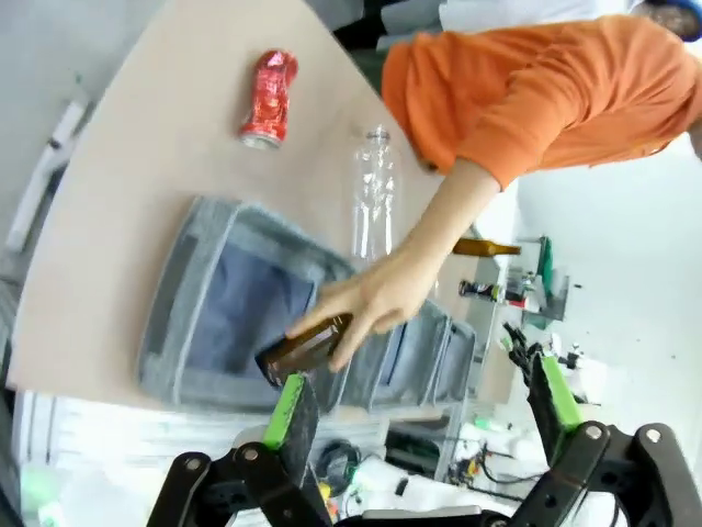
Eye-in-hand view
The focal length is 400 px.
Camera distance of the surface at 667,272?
Around 278.0cm.
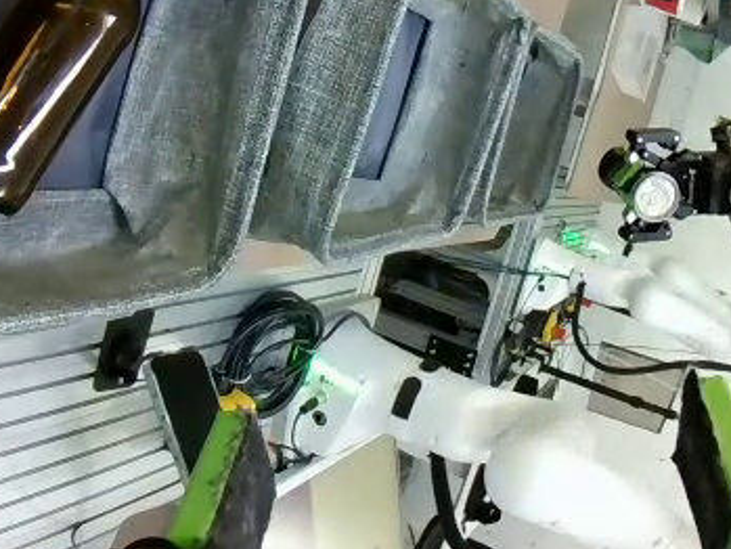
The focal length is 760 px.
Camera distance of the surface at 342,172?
Around 45.5cm.
